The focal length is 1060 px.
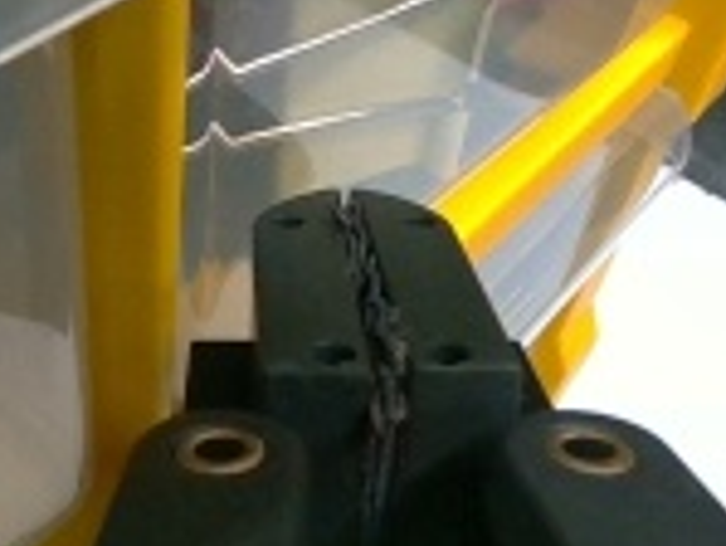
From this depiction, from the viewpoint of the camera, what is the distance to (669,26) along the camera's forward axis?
181 mm

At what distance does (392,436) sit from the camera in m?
0.082

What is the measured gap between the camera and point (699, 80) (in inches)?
7.38

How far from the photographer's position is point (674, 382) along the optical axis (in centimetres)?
41.0

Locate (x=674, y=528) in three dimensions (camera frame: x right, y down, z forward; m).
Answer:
(0.019, 0.016, 0.070)

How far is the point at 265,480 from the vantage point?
72 millimetres

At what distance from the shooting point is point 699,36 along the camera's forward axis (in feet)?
0.602

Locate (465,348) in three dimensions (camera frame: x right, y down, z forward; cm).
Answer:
(0.8, 0.6, 8.5)

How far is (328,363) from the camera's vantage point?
86mm

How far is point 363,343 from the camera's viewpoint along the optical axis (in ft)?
0.283

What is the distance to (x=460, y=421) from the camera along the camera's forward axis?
0.083 metres

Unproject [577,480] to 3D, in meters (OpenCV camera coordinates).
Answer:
(0.014, 0.014, 0.073)
